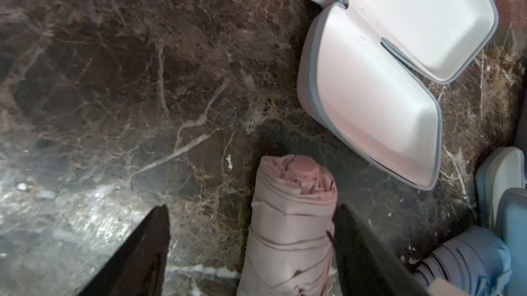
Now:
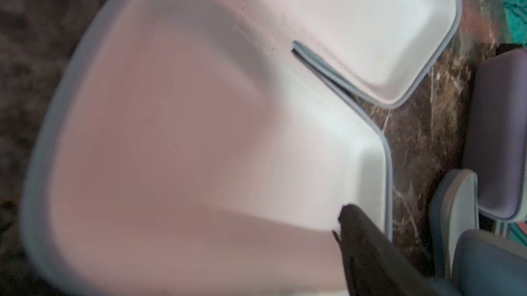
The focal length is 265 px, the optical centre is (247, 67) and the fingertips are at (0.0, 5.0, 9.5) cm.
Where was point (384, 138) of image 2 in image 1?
[437, 105]
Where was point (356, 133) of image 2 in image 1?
[416, 97]
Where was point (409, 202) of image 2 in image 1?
[458, 163]
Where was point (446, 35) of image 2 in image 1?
[487, 35]
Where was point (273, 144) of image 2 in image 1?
[368, 94]
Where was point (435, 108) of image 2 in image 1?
[485, 94]
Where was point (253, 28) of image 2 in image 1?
[362, 30]
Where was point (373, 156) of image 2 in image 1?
[428, 115]
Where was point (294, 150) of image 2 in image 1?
[378, 100]
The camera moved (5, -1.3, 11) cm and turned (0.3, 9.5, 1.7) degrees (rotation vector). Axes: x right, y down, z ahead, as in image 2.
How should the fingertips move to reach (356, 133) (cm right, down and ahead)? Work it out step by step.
Match in image 1: (416, 97)
Lens distortion: small
With the camera's turn undone = (416, 97) rotated by (-0.3, -9.5, -1.7) degrees = (360, 92)
Disparity in y = 92 - 133 = -41 px
Pixels from centre = 92 - 67 = 25 px
Depth = (focal length · move down - pixels from centre · move ahead) / disparity = (265 · (-1.3) - 25 · 11) / (-41) = (-344.5 - 275) / (-41) = -619.5 / (-41) = 15.1 cm
Right of the camera ≈ 6.2 cm
Down from the camera ≈ 3.5 cm
Offset = (right, down, depth) - fingertips = (6.2, 3.5, 15.1) - (0.0, 5.0, 9.5) = (6.2, -1.5, 5.6) cm
Would the fingertips close on that exact spot? no
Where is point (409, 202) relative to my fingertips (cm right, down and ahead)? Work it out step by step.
Match in image 1: (458, 163)
Lens distortion: small
With the camera's turn undone = (458, 163) rotated by (-0.3, -9.5, -1.7) degrees = (397, 149)
Disparity in y = 149 - 202 = -53 px
Pixels from centre = 149 - 67 = 82 px
Depth = (focal length · move down - pixels from centre · move ahead) / disparity = (265 · (-1.3) - 82 · 11) / (-53) = (-344.5 - 902) / (-53) = -1246.5 / (-53) = 23.5 cm
Right of the camera ≈ 14.4 cm
Down from the camera ≈ 11.3 cm
Offset = (right, down, depth) - fingertips = (14.4, 11.3, 23.5) - (0.0, 5.0, 9.5) = (14.4, 6.3, 14.0) cm
Would the fingertips close on that exact spot? no
